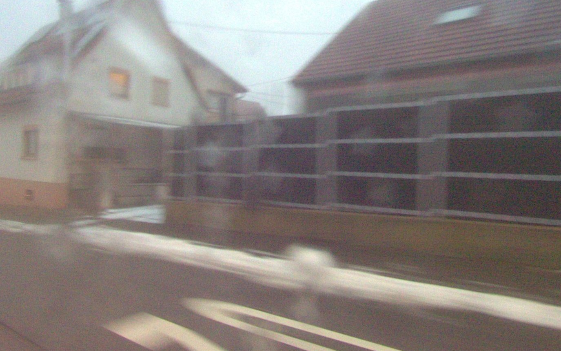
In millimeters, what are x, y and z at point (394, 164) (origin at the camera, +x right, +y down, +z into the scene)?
(1892, -181, 7039)

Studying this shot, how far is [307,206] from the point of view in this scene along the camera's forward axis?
8000mm

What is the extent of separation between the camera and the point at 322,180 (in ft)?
25.6

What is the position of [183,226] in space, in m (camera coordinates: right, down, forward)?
(-2.38, 1.21, 9.80)

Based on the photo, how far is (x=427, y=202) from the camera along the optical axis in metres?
6.67

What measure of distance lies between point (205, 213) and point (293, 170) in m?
2.50

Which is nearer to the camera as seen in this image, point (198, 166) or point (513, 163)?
point (513, 163)

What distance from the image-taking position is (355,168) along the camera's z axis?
7.38 metres

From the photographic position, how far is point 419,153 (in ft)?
22.3

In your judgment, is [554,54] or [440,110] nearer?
[440,110]

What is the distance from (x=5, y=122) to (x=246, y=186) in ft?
49.9

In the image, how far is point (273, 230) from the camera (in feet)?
27.2

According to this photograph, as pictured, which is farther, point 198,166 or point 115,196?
point 115,196

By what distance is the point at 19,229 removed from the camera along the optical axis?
10.6 meters

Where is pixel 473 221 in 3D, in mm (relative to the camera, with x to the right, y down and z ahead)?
(2810, 645, 6280)

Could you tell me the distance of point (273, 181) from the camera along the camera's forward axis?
850 centimetres

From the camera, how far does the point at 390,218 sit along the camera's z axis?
273 inches

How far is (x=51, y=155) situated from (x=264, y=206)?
11.0 meters

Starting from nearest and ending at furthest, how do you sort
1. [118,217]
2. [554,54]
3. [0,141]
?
1. [554,54]
2. [118,217]
3. [0,141]

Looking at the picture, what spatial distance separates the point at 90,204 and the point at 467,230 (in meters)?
14.6

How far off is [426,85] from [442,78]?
147 centimetres

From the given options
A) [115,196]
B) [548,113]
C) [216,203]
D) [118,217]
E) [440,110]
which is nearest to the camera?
[548,113]

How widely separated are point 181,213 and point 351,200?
4408 millimetres
